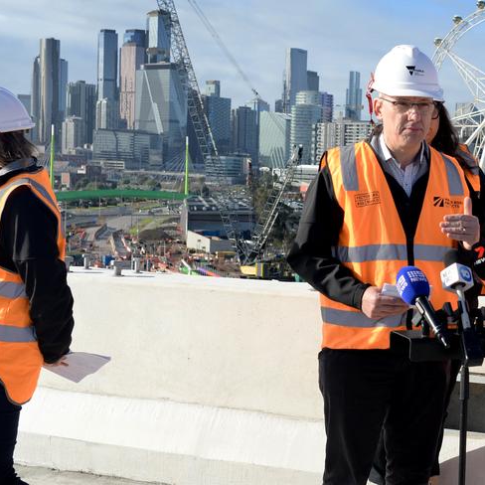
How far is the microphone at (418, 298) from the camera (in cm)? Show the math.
Opposite edges: (409, 265), (446, 348)
Real span across the line of sight ≈ 22.9 cm
Span in the image = √((446 − 409)² + (348 − 265)²) = 91 px
Focal length ≈ 920 px
Distance from the camera = focal length × real span / span in the image = 920 × 22.9 / 91 = 231.5 cm
